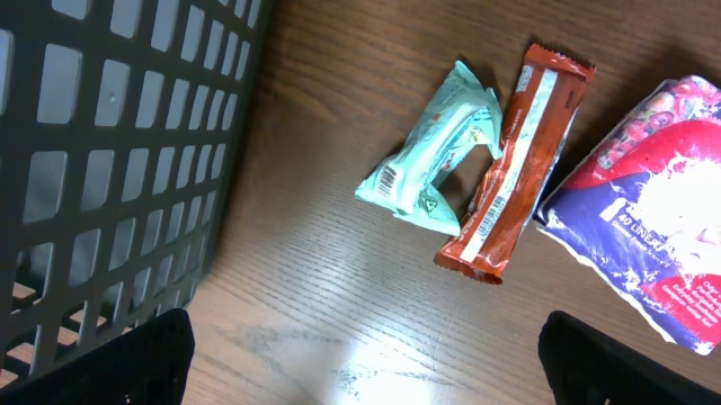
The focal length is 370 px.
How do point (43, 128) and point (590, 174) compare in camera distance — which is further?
point (590, 174)

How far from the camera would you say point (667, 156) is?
21.2 centimetres

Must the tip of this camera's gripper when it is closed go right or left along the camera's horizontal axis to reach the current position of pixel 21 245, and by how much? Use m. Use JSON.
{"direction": "left", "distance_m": 0.116}

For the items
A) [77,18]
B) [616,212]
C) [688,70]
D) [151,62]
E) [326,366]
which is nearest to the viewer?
[77,18]

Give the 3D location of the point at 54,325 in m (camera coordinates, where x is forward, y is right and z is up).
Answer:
(0.151, -0.129, -0.051)

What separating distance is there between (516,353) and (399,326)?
0.325 ft

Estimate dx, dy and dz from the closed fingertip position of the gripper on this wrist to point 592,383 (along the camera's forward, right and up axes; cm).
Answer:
(-1.9, 4.9, -0.4)

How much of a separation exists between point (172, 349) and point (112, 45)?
0.11 meters

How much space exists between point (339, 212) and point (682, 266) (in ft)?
0.76

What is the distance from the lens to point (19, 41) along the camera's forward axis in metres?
0.10

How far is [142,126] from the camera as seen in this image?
16.9 centimetres

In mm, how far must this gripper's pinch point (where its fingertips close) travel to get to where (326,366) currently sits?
264

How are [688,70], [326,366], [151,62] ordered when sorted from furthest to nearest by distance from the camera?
[326,366] → [688,70] → [151,62]

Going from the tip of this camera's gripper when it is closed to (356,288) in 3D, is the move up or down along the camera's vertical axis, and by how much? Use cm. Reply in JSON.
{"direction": "down", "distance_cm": 4.0}

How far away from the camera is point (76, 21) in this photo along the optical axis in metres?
0.12

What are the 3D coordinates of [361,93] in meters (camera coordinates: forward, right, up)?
(0.292, -0.002, 0.087)

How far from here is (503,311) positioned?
0.982 feet

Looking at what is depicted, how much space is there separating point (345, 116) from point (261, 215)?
11.2 cm

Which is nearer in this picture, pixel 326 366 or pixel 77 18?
pixel 77 18

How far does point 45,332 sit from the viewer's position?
0.15 meters

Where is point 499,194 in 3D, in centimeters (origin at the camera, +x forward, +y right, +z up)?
(26.0, 9.7, 0.6)

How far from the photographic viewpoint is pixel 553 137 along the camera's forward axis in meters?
0.24

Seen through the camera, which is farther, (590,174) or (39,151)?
(590,174)

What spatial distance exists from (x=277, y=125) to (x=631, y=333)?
33.0 centimetres

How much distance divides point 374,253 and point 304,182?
8.4cm

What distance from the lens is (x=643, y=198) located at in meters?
0.22

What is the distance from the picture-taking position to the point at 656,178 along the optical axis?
0.21 m
